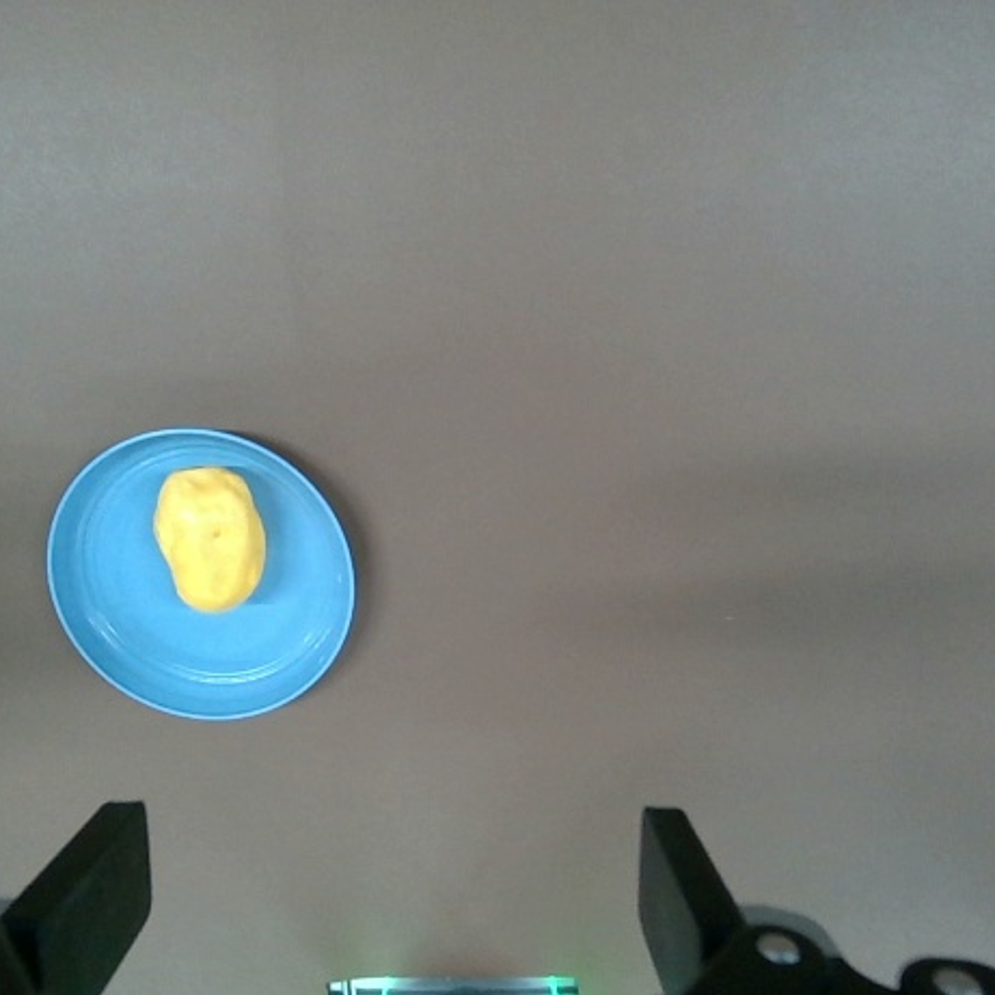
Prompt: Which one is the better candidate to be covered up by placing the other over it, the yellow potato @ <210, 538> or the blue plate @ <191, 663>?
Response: the yellow potato

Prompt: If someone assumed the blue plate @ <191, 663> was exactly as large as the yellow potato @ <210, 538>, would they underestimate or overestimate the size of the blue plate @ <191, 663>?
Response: underestimate

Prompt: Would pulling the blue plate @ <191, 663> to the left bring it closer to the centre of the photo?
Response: no

